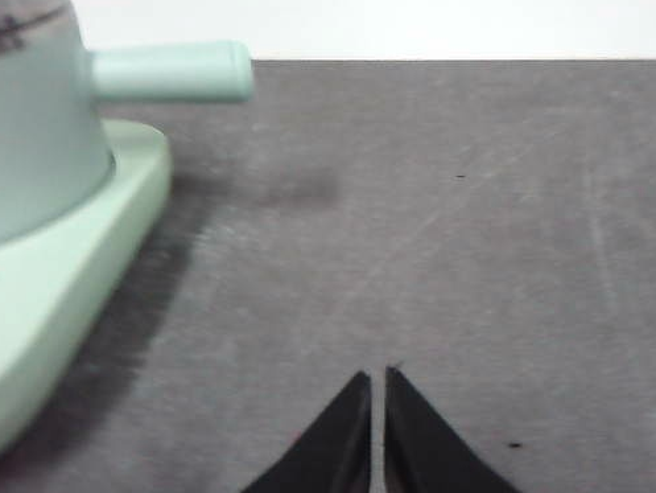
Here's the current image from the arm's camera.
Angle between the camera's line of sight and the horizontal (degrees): 34
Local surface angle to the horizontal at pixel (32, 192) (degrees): 88
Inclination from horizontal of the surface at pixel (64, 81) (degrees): 89
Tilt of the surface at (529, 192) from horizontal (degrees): 0
